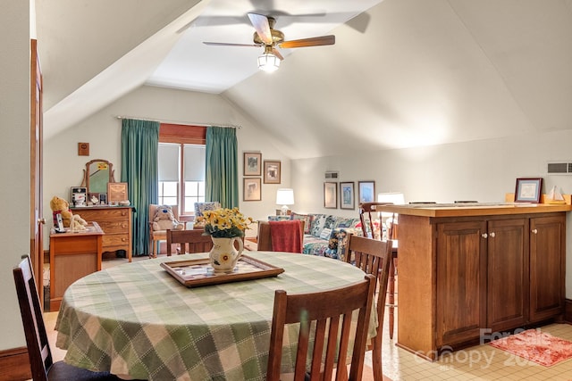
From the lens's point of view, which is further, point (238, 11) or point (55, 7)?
point (238, 11)

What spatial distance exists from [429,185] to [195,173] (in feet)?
14.3

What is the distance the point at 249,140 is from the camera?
26.2 ft

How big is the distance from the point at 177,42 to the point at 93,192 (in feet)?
10.3

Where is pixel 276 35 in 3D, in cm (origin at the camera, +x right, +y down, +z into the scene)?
(-10, -157, 404)

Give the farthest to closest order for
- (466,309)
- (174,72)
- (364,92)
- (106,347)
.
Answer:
(174,72) > (364,92) > (466,309) > (106,347)

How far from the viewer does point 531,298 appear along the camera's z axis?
3.34 metres

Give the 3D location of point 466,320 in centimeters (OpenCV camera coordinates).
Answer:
(132, 96, 292)

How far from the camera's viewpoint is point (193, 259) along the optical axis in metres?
2.38

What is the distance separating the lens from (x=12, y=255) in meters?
2.45

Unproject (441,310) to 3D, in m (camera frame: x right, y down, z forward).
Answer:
(1.09, 0.84, 2.78)

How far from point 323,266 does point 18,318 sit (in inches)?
75.8

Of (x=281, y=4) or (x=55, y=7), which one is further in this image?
(x=281, y=4)

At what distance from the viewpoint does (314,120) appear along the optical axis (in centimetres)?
642

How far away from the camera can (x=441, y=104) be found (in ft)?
14.5

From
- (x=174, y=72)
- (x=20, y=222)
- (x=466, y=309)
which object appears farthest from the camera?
(x=174, y=72)

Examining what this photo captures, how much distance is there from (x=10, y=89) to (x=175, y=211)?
4830 mm

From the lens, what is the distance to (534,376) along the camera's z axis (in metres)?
2.58

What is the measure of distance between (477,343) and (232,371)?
2425 millimetres

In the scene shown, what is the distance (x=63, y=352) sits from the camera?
2.92 meters

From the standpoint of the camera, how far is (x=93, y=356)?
4.47ft

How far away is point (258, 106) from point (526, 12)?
480cm

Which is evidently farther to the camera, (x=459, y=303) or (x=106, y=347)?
(x=459, y=303)
